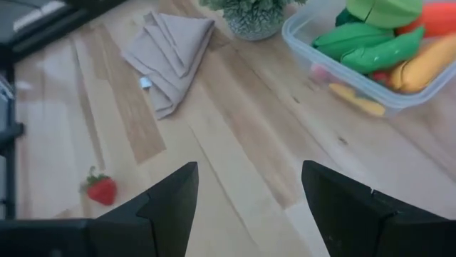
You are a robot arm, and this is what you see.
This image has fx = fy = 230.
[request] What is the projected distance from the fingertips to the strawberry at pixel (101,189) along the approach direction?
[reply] About 14.5 cm.
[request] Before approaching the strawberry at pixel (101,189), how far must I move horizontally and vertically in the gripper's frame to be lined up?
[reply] Left by 16.9 cm, down by 11.3 cm.
